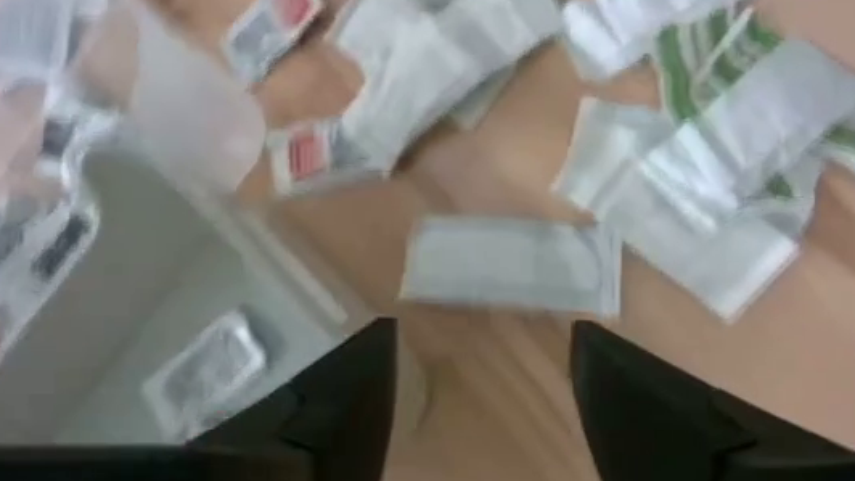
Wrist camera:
**does the gripper need to shift left to line up with the white packet near x=510, y=264
(Y/N)**
N.

**Advance the TCP 20 centimeters along its approach direction: would it remain short of the white packet near x=510, y=264? (Y/N)**
N.

